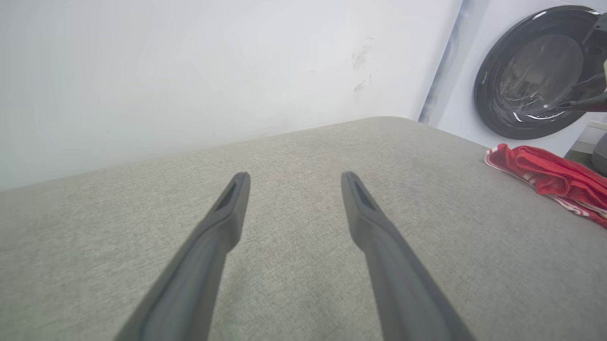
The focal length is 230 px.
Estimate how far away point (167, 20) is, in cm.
38.3
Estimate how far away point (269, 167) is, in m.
0.292
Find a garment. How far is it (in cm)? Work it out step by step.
Location: (550, 175)
Opposite edges: (544, 195), (563, 158)
Size in pixels = sqrt((563 - 544)^2 + (195 - 158)^2) = 42 px
Real size: about 5.6 cm
Depth = focal length * real size / size in pixels = 230 * 5.6 / 42 = 30.7 cm
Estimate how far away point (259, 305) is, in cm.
14.3
